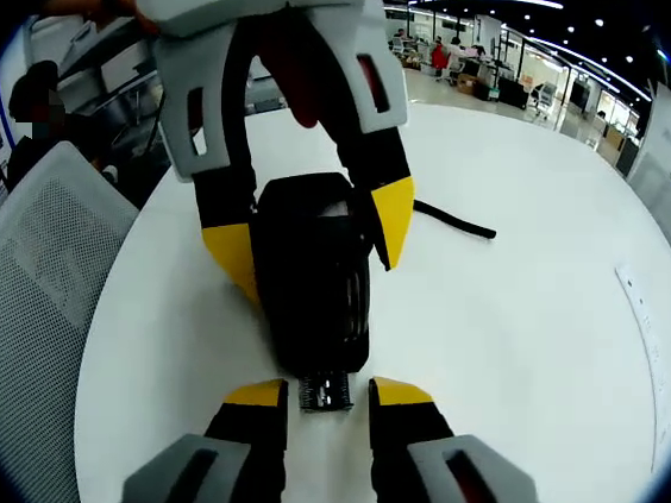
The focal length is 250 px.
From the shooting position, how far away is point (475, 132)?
343mm

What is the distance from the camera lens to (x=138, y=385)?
4.57 inches

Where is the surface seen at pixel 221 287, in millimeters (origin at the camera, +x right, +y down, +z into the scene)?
(-83, 26, 169)

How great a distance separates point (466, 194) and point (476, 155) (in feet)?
0.358

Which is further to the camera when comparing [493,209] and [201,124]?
[493,209]

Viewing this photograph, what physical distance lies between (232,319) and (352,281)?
0.331 ft

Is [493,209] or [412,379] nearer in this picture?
[412,379]

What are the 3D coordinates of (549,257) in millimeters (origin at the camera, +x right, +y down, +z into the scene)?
(200, 3, 173)

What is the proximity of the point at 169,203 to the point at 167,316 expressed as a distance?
15.7 centimetres

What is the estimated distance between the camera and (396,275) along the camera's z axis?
0.170 m

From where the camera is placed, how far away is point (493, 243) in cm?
18.6

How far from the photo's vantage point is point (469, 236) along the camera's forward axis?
0.192 m

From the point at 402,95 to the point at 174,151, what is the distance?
94 mm

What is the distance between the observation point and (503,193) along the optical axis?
23.2 cm

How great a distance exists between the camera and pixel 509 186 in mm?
243

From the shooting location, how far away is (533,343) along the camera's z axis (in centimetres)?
12.7

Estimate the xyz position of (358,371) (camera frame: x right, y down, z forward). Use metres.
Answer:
(0.012, 0.062, 0.119)

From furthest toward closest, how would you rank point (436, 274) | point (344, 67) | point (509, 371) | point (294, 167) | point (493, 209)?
1. point (294, 167)
2. point (493, 209)
3. point (436, 274)
4. point (509, 371)
5. point (344, 67)

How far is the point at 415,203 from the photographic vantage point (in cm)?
21.2

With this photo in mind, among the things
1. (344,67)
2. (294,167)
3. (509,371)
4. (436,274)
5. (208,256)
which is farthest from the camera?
(294,167)

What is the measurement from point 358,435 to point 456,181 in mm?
250

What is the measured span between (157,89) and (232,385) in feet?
4.274
